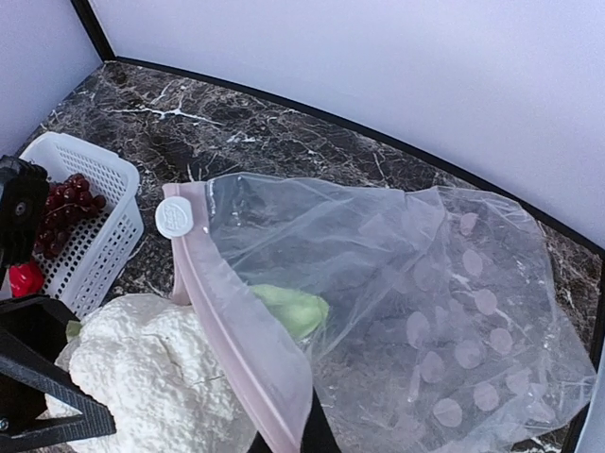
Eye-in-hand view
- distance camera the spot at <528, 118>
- About 12.3 in.
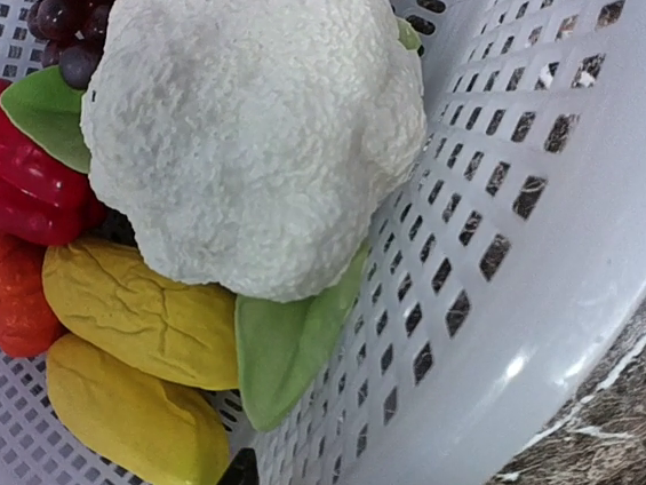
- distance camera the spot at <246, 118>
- About 3.0 in.
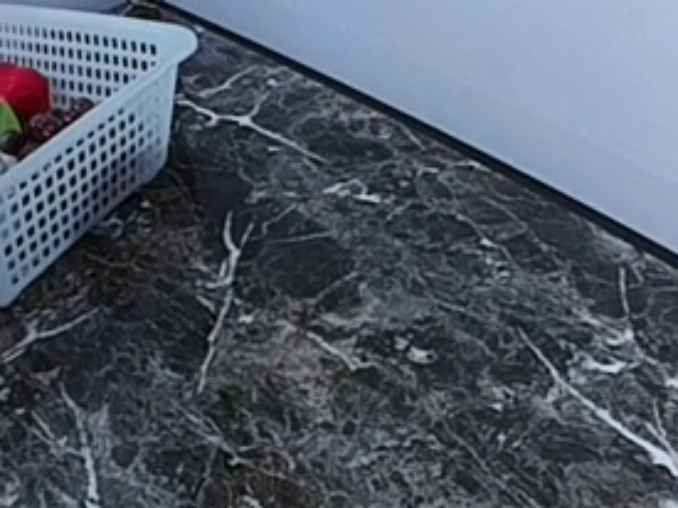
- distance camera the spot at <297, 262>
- About 21.6 in.
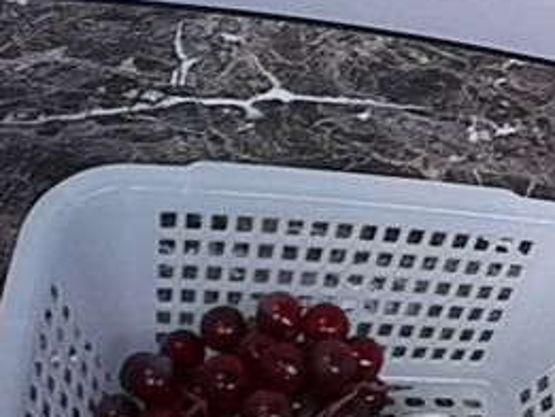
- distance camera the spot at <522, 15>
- About 22.1 in.
